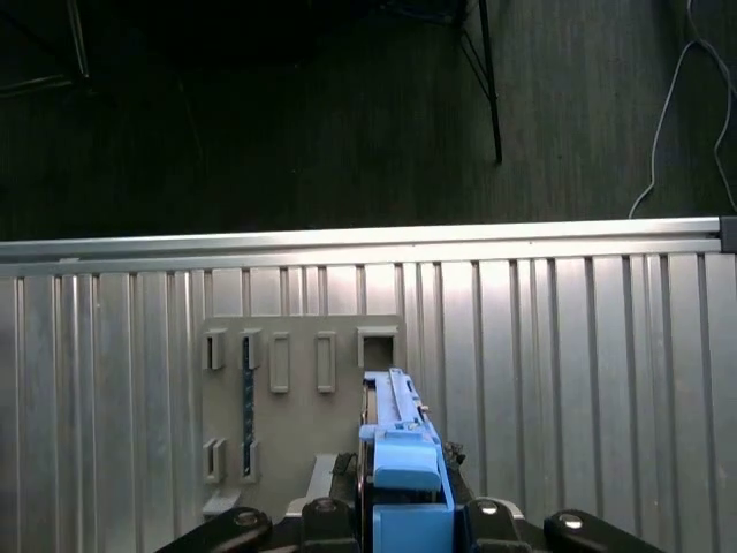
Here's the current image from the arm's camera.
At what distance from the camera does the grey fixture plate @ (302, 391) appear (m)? 0.458
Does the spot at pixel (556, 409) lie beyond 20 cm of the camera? yes
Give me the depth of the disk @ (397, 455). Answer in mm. 125
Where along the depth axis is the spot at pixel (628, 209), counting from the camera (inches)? 50.5
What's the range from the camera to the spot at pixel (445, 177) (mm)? 1289
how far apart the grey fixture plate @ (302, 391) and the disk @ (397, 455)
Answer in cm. 34.7
